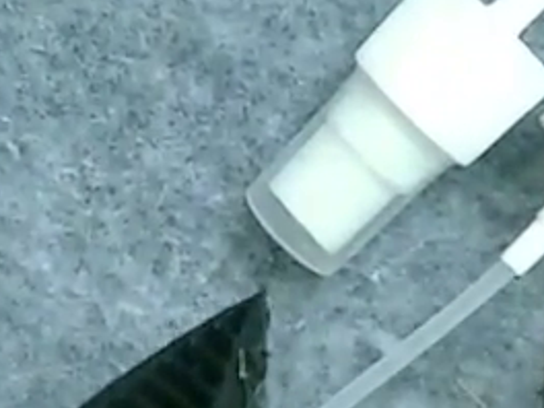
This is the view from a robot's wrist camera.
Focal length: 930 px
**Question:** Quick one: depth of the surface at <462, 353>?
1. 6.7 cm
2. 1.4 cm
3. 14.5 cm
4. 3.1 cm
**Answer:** 3

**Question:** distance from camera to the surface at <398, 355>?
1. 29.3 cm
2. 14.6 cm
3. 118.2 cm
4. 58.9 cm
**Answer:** 2

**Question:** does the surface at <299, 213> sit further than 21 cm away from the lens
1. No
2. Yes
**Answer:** 1

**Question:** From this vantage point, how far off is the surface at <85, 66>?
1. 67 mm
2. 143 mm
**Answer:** 2

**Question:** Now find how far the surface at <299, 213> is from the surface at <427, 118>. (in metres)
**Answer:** 0.022 m.

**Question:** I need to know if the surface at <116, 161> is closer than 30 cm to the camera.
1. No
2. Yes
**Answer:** 2

